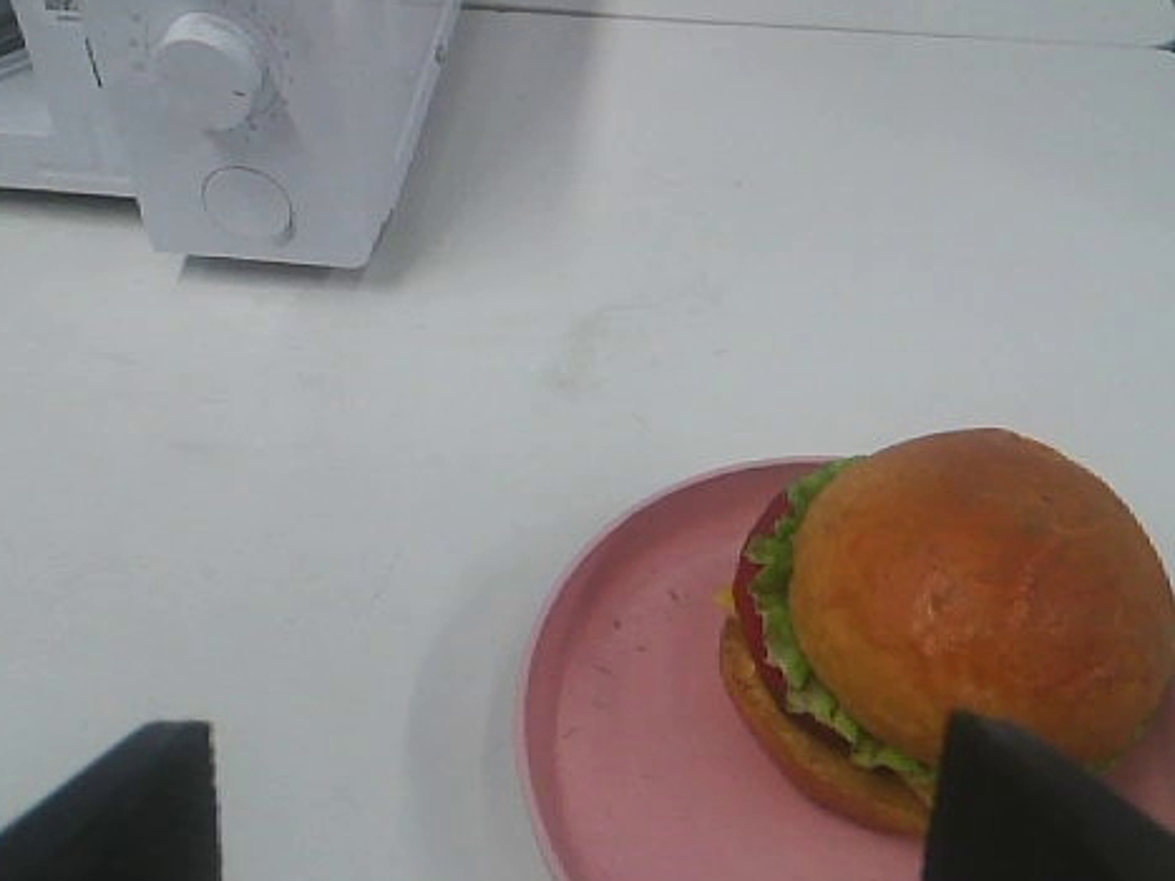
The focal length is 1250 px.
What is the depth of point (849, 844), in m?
0.368
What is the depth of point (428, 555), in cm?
44.6
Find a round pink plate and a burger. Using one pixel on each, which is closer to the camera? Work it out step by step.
Round pink plate: at (632, 786), depth ≈ 37.9 cm
Burger: at (952, 610), depth ≈ 31.6 cm
Depths: 31.6 < 37.9
Closer: burger
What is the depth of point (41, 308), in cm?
53.0
